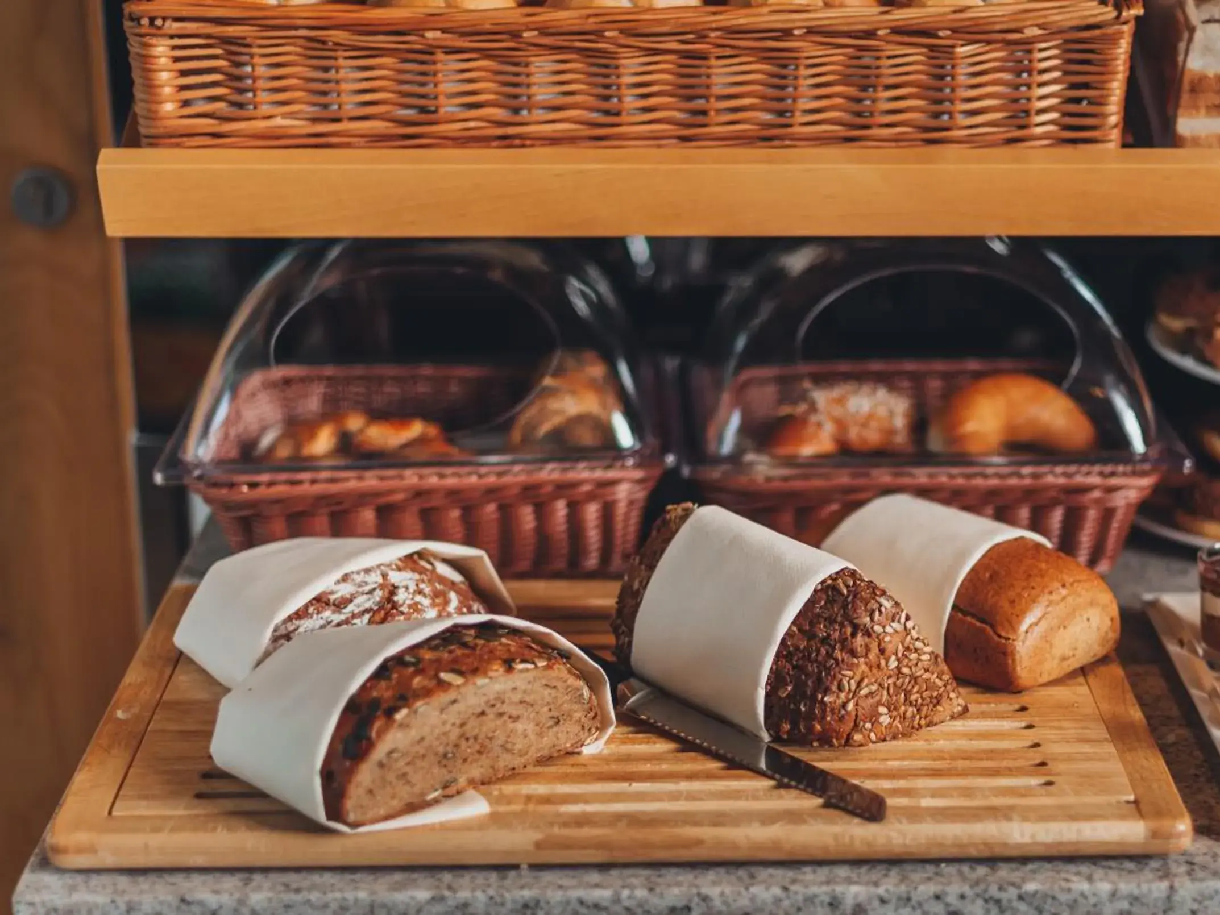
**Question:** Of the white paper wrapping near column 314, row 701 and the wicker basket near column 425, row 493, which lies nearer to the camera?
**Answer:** The nearer one is the white paper wrapping.

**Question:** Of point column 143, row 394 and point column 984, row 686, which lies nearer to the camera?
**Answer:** The nearer one is point column 984, row 686.

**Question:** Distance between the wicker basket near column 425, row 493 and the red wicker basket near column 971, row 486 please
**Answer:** About 0.41 m.

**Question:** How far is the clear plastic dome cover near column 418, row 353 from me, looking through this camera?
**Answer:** The clear plastic dome cover near column 418, row 353 sits about 2.39 m away.

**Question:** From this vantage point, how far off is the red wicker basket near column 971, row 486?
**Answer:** The camera is 2.11 m from the red wicker basket near column 971, row 486.

